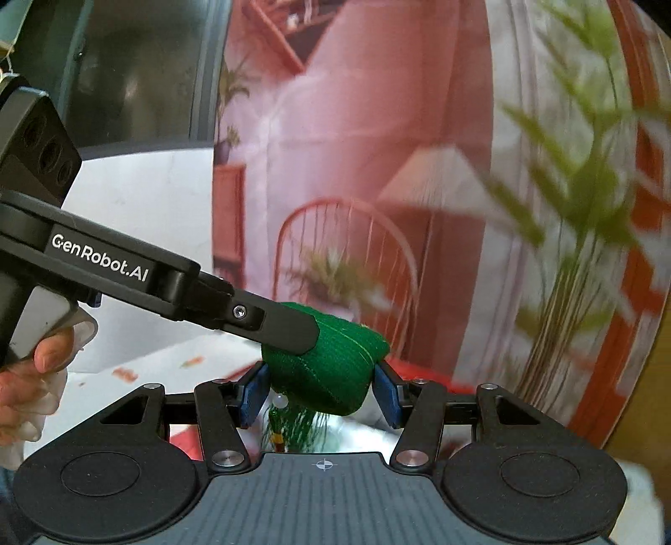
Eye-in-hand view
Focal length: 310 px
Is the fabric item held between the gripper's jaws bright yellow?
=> No
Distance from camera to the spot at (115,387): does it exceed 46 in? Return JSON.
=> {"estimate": false}
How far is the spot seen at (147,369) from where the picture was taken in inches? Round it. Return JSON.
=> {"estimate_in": 21}
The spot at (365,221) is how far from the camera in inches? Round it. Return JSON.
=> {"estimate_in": 26}
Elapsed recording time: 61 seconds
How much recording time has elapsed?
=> 61 seconds
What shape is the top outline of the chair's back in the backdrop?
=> A rounded arch
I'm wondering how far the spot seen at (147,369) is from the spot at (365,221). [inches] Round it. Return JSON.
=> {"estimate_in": 22}
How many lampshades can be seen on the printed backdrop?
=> One
